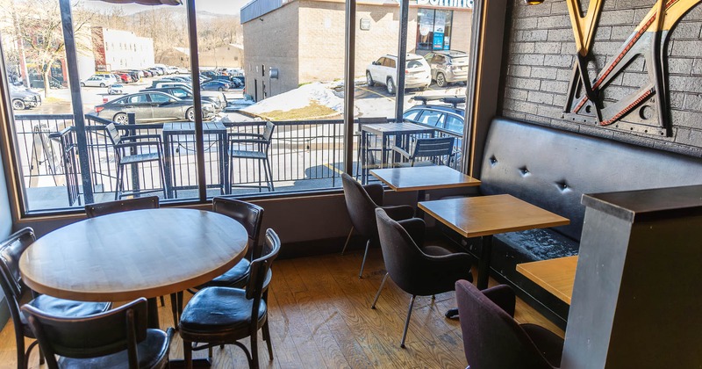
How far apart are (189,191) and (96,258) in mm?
1810

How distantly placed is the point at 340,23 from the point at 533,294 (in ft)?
8.58

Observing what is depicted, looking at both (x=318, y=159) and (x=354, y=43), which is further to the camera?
(x=318, y=159)

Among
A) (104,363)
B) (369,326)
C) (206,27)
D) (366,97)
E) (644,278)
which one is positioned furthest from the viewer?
(366,97)

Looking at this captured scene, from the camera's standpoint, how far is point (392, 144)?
4.11 m

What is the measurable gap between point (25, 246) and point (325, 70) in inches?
99.6

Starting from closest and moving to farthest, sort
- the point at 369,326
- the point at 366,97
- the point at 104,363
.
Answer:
1. the point at 104,363
2. the point at 369,326
3. the point at 366,97

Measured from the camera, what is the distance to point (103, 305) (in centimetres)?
212

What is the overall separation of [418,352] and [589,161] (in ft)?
5.73

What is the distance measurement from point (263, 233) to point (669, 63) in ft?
9.86

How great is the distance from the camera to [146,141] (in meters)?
3.65

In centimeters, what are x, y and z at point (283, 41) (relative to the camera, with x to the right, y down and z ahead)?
(-57, -122, 370)

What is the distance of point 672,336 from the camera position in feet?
4.27

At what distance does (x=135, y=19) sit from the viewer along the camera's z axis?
3170 millimetres

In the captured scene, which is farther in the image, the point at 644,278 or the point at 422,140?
the point at 422,140

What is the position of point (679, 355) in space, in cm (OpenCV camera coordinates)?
(102, 53, 134)

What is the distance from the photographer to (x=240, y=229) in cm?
231

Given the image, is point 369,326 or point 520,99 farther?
point 520,99

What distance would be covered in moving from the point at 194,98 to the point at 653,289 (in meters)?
3.14

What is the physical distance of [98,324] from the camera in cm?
149

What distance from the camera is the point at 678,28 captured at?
251 centimetres

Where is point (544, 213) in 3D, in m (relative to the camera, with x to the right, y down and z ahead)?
(1.23, 0.19, 2.75)

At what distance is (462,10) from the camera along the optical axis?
3.97 meters
